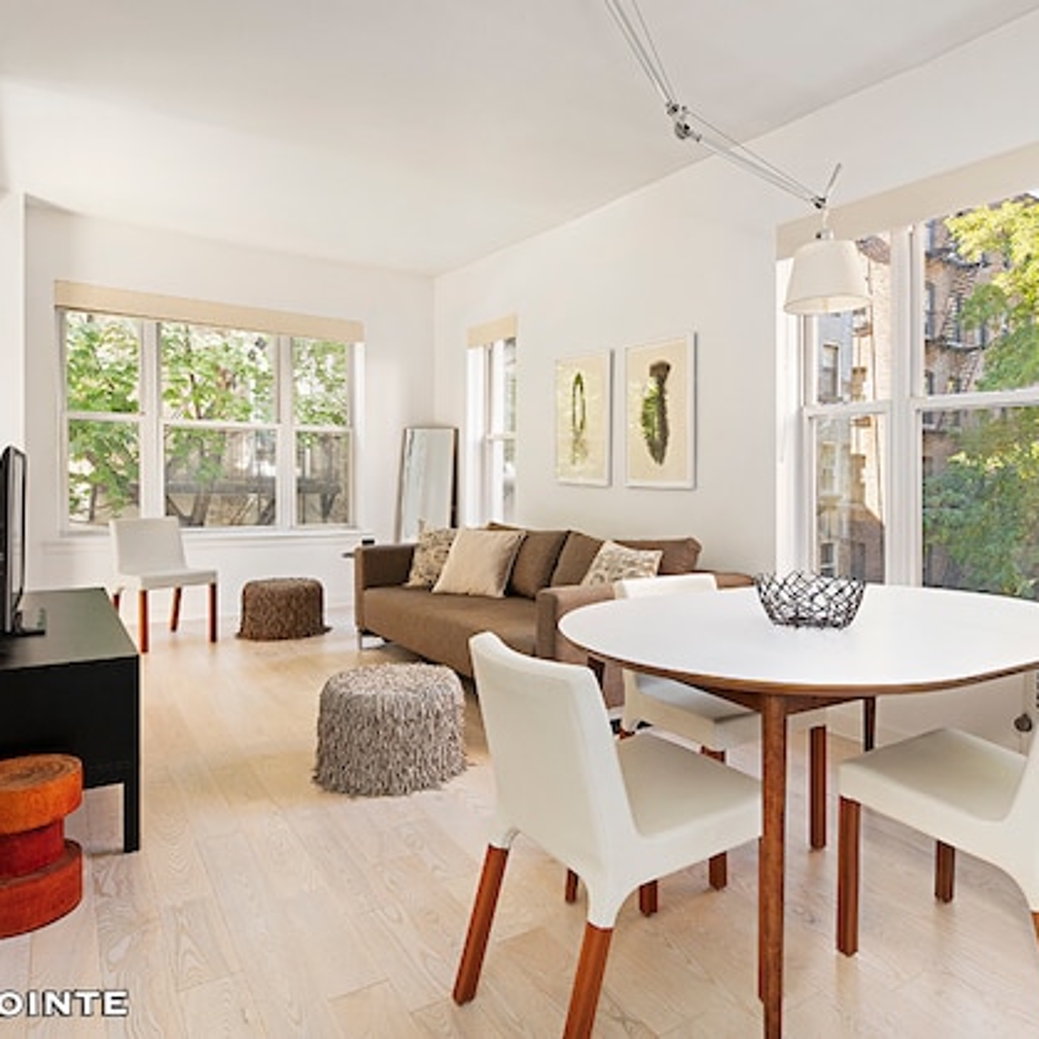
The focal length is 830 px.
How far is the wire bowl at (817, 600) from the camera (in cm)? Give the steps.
Edge pixels: (754, 586), (864, 592)
Physical size ≈ 27.0 cm
Size in pixels = √((864 - 754)² + (592 - 586)²) = 110 px
Distance = focal length · physical size / size in pixels = 830 · 27.0 / 110 = 203.7 cm
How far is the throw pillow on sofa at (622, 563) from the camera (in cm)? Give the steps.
Edge pixels: (590, 563), (661, 560)
Physical size ≈ 31.8 cm
Size in pixels = √((661 - 590)² + (563 - 560)²) = 71 px
Distance = focal length · physical size / size in pixels = 830 · 31.8 / 71 = 371.7 cm
